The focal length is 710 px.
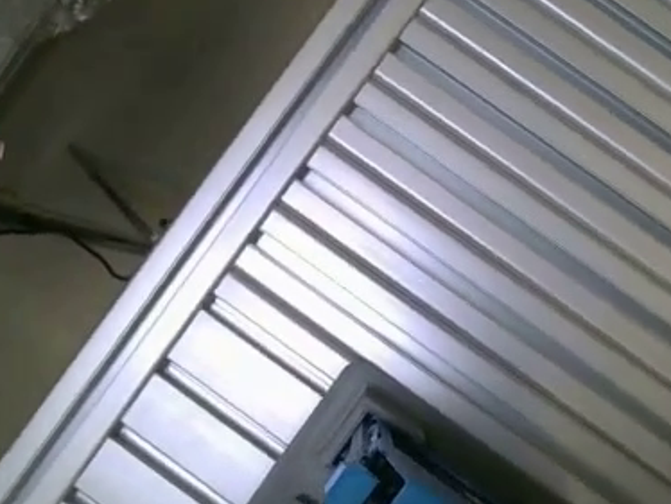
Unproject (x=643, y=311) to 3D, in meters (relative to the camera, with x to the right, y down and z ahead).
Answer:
(0.153, 0.029, 0.339)

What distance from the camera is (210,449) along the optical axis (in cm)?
34.9

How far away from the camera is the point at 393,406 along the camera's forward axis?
12.82 inches

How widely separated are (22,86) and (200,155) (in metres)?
0.34

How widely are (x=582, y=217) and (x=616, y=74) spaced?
0.249 feet

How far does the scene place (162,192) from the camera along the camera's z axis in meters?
1.24

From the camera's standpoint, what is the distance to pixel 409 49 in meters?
0.37

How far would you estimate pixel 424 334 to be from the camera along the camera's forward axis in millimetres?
346

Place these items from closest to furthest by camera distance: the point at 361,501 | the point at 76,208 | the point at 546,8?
the point at 361,501
the point at 546,8
the point at 76,208

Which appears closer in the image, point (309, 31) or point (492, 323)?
point (492, 323)

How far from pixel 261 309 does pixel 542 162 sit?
6.27 inches

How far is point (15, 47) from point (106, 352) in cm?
94.1

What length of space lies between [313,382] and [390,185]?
0.11 meters

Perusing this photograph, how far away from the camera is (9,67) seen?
114.8 centimetres

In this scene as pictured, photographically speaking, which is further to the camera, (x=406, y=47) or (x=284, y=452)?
(x=406, y=47)

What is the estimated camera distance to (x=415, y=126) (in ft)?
1.18

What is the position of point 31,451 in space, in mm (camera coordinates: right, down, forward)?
(-151, 99, 354)

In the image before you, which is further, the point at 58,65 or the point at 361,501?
the point at 58,65

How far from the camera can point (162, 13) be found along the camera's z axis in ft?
4.18

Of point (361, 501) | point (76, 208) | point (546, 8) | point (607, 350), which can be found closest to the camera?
point (361, 501)

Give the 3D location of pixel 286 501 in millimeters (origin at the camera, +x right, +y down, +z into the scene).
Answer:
(-24, 121, 337)

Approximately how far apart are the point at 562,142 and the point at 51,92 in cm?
112.8

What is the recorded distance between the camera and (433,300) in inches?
13.70
